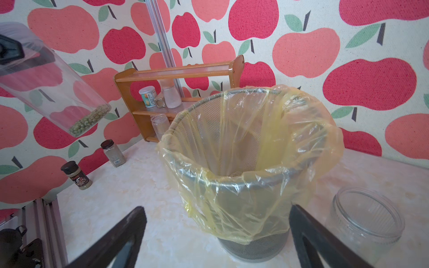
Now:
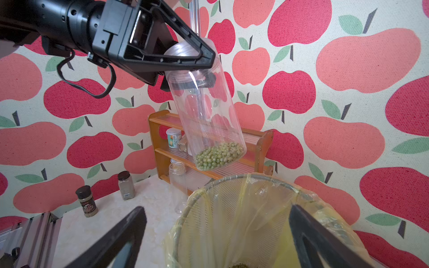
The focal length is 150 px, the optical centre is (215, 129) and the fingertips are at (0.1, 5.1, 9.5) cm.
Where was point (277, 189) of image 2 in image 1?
[251, 95]
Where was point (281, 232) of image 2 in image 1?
[261, 135]
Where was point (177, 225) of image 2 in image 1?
[167, 134]
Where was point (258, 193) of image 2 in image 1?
[236, 107]
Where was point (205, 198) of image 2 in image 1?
[189, 118]
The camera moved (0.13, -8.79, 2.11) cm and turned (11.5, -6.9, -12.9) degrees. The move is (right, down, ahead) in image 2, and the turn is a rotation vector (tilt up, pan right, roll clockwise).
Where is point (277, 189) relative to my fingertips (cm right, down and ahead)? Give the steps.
Match in image 1: (251, 95)
Lens distortion: small, but non-square pixels can throw off triangulation
Depth ~ 28.8 cm
Right of the camera ~ 12.0 cm
Down from the camera ~ 10.7 cm
Offset = (right, down, depth) - fingertips = (12.0, 10.7, 28.8) - (0.1, 5.1, 9.5) = (11.9, 5.6, 19.3) cm
Between the fingers? no
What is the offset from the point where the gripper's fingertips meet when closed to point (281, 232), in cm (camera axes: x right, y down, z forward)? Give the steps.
Match in image 1: (261, 135)
Lens distortion: small, but non-square pixels can throw off triangulation
Depth ~ 28.8 cm
Right of the camera ~ 12.7 cm
Down from the camera ~ 18.5 cm
Offset = (right, down, depth) - fingertips = (12.7, 18.5, 28.8) - (0.1, 5.1, 9.5) = (12.6, 13.4, 19.3) cm
Between the fingers? no
